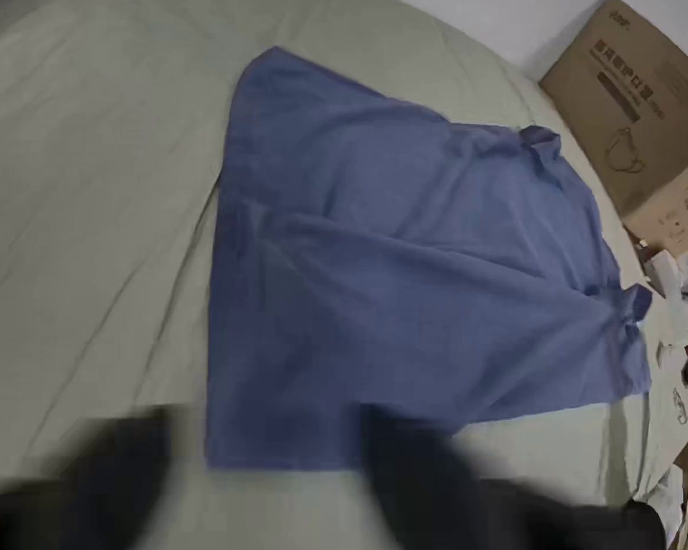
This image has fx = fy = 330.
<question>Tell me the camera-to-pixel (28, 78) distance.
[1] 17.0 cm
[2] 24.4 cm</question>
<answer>1</answer>
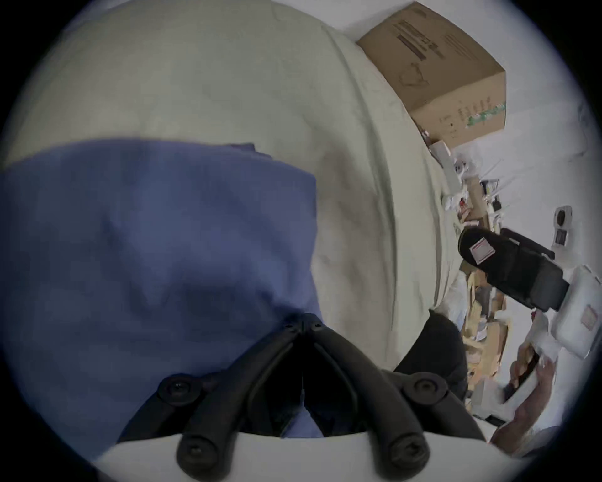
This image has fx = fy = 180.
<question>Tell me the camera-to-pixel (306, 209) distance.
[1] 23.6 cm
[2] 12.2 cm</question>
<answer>2</answer>
